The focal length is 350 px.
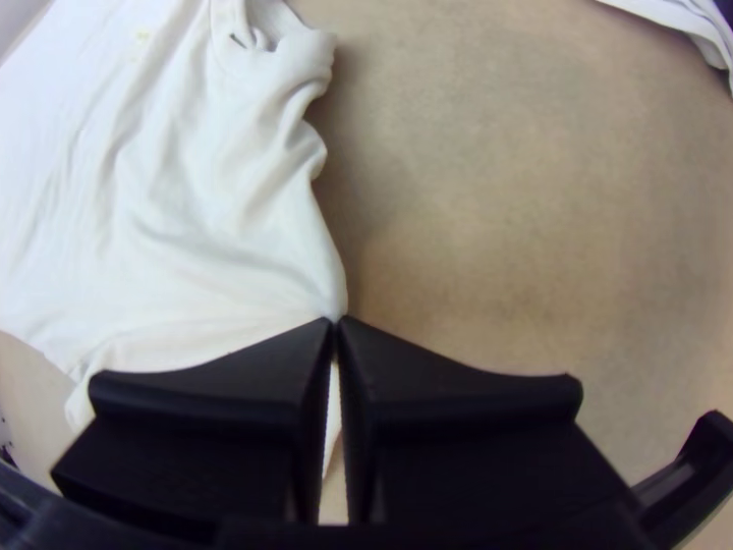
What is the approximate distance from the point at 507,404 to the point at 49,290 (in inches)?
11.44

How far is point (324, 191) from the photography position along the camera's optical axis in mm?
145

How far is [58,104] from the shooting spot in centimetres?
19.8

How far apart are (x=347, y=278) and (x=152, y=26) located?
21.6 cm

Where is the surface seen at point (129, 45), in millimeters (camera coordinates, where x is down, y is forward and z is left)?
(-164, 170, 172)

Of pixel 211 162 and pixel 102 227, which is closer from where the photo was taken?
pixel 211 162

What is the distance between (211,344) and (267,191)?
7.4cm

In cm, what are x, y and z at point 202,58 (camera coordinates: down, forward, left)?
(-11.5, 14.6, 8.7)

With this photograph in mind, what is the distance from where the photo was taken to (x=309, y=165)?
0.123 metres

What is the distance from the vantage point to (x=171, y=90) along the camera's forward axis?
0.150 meters

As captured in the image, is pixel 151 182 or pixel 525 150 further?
pixel 151 182

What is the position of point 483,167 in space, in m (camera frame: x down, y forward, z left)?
(-0.042, 0.130, -0.047)

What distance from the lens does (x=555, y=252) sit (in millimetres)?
125

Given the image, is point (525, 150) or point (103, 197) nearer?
point (525, 150)

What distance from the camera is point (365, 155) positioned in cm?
14.0

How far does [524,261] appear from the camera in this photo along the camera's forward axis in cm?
12.8

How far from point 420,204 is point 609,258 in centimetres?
8.4

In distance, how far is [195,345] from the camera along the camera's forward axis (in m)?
0.148

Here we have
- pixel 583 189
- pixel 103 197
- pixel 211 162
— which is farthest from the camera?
pixel 103 197

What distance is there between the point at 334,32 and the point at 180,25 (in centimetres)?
10.4

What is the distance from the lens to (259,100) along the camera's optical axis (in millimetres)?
129

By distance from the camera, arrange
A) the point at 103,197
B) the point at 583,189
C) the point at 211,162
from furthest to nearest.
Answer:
the point at 103,197 → the point at 211,162 → the point at 583,189

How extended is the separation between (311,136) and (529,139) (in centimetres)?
8.9
